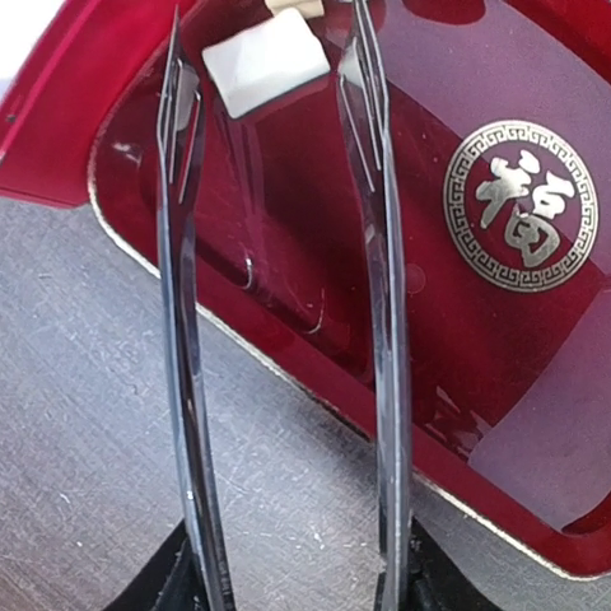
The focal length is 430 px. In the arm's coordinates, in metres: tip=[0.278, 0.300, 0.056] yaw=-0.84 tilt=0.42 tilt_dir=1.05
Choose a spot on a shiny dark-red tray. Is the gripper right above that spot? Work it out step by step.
Shiny dark-red tray: pixel (516, 382)
Spot straight below the gripper: (317, 463)
Error right in the picture ≈ 0.065 m
Error up in the picture ≈ 0.026 m
Picture right, in the arm's axes = (cos(yaw), sin(yaw)) = (cos(-0.84), sin(-0.84)) = (0.667, -0.745)
Picture up, in the arm's axes = (-sin(yaw), cos(yaw)) = (0.745, 0.667)
Move = error right × picture right + error up × picture up = 0.065 × (0.667, -0.745) + 0.026 × (0.745, 0.667) = (0.063, -0.031) m
Goal = tip + move = (0.278, 0.300) + (0.063, -0.031) = (0.341, 0.269) m
Length of the move = √(0.063² + (-0.031)²) = 0.070 m
Lined up (within 0.02 m)? 0.070 ≥ 0.02, so no
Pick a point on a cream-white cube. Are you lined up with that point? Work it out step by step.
Cream-white cube: pixel (267, 63)
Spot straight below the gripper: (317, 463)
Error right in the picture ≈ -0.010 m
Error up in the picture ≈ 0.125 m
Picture right, in the arm's axes = (cos(yaw), sin(yaw)) = (cos(-0.84), sin(-0.84)) = (0.667, -0.745)
Picture up, in the arm's axes = (-sin(yaw), cos(yaw)) = (0.745, 0.667)
Move = error right × picture right + error up × picture up = -0.010 × (0.667, -0.745) + 0.125 × (0.745, 0.667) = (0.086, 0.091) m
Goal = tip + move = (0.278, 0.300) + (0.086, 0.091) = (0.364, 0.391) m
Length of the move = √(0.086² + 0.091²) = 0.125 m
Lined up (within 0.02 m)? 0.125 ≥ 0.02, so no
